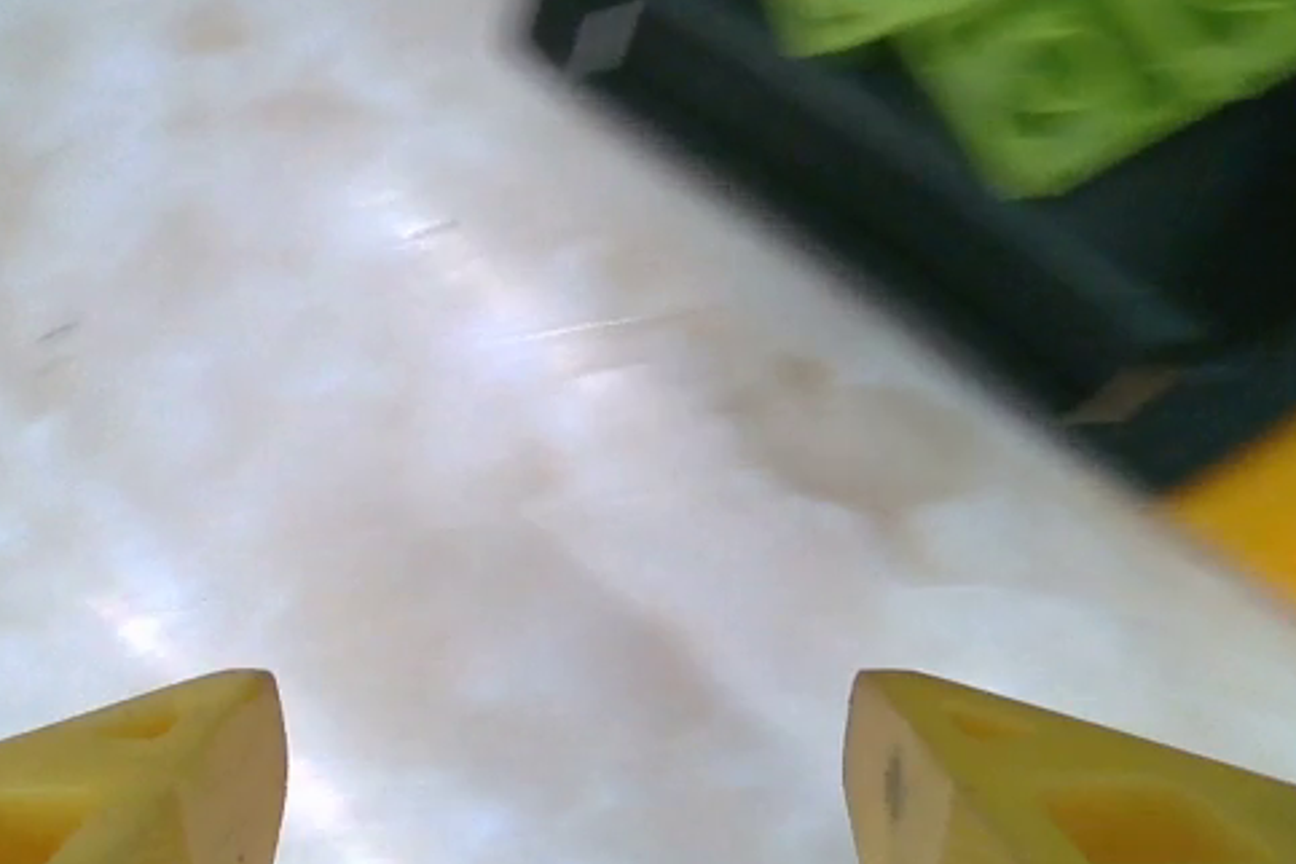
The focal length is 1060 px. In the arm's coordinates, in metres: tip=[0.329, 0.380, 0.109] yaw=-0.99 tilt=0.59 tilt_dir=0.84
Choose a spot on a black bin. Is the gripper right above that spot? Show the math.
Black bin: at (881, 207)
Going straight down, the gripper lands at: (654, 588)
Gap right in the picture: about 0.036 m
Gap up in the picture: about 0.059 m
Picture right, in the arm's axes = (cos(yaw), sin(yaw)) = (cos(-0.99), sin(-0.99)) = (0.549, -0.836)
Picture up, in the arm's axes = (-sin(yaw), cos(yaw)) = (0.836, 0.549)
Move = gap right * picture right + gap up * picture up = 0.036 * (0.549, -0.836) + 0.059 * (0.836, 0.549) = (0.069, 0.002) m
New position = tip + move = (0.329, 0.380) + (0.069, 0.002) = (0.398, 0.382) m
Distance to move = sqrt(0.069^2 + 0.002^2) = 0.069 m
Lined up (within 0.02 m)? 0.069 >= 0.02, so no
